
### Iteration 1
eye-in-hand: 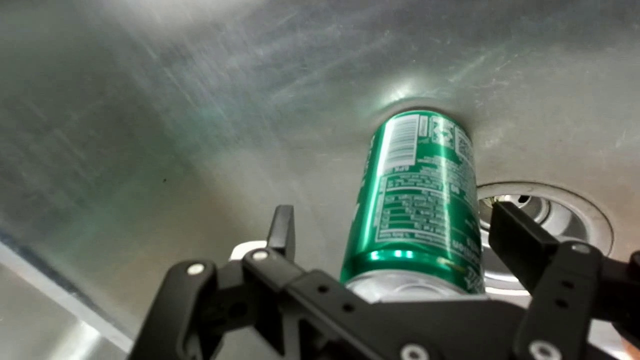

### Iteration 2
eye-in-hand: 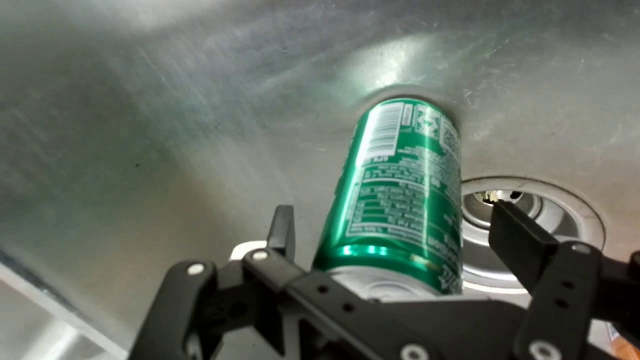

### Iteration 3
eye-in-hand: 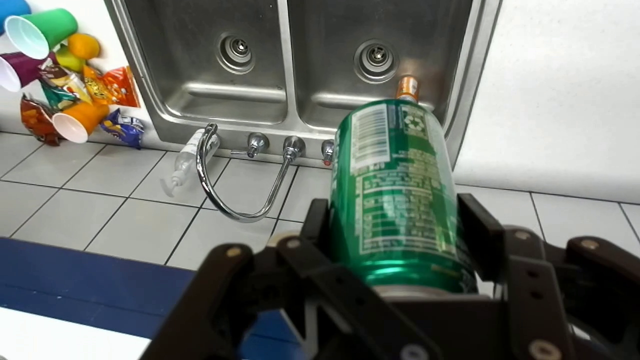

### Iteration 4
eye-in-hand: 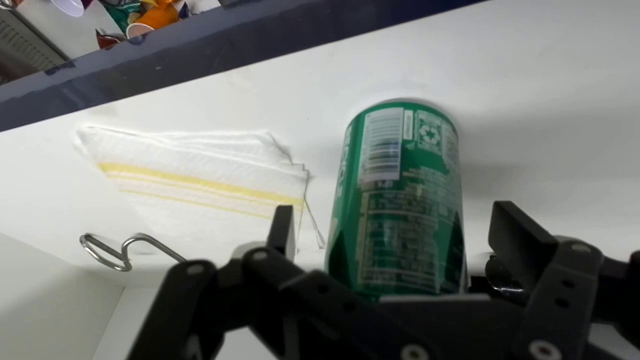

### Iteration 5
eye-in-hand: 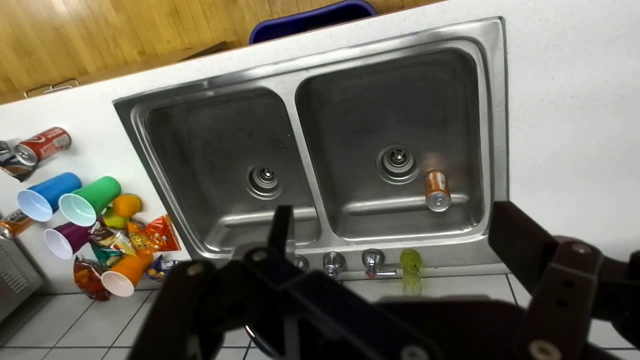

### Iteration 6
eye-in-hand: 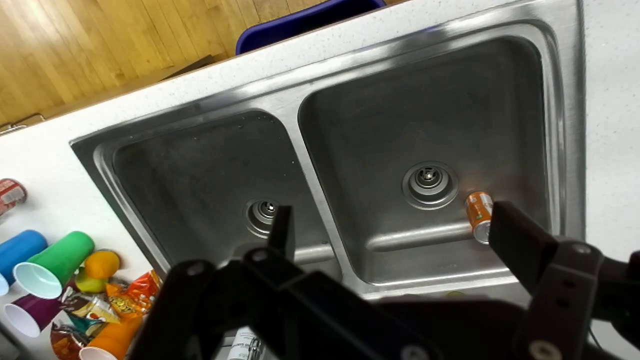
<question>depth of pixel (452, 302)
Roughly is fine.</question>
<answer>Approx. 4 inches.</answer>
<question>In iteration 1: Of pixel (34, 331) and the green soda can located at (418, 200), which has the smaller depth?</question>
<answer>The green soda can located at (418, 200).</answer>
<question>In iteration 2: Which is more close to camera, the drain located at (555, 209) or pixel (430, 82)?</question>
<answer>Pixel (430, 82).</answer>
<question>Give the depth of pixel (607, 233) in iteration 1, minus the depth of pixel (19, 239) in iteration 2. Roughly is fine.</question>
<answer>3 inches.</answer>
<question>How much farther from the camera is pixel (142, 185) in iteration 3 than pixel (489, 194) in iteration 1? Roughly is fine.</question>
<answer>29 inches.</answer>
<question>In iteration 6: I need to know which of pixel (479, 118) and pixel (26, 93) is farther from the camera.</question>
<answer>Pixel (26, 93).</answer>
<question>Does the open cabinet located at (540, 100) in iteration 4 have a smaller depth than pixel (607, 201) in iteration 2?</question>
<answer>Yep.</answer>
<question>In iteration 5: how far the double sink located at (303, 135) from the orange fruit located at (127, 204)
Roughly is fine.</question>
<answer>Approx. 21 inches.</answer>
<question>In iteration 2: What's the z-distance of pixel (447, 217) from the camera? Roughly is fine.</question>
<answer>Approx. 5 inches.</answer>
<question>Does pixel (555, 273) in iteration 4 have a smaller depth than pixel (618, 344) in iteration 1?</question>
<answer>Yep.</answer>
